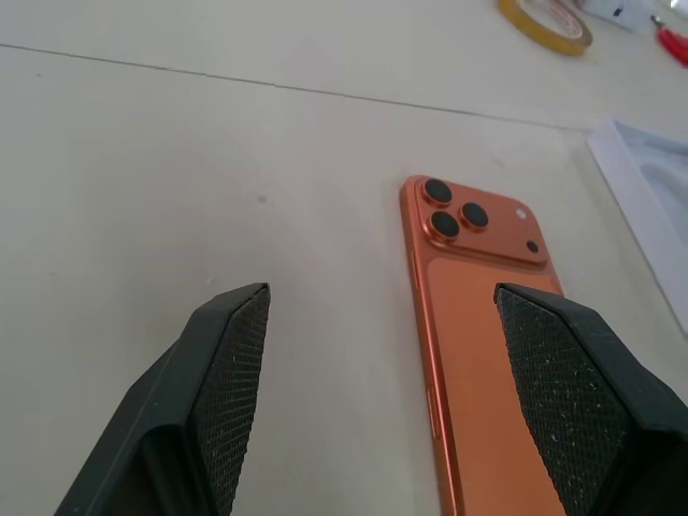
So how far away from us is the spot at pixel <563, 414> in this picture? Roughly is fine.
73 millimetres
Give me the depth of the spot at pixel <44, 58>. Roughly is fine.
170 millimetres
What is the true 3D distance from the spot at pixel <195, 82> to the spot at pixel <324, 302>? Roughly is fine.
122 millimetres
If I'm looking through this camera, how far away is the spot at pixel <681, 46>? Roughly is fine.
512 millimetres
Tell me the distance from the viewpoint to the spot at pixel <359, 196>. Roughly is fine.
193 millimetres
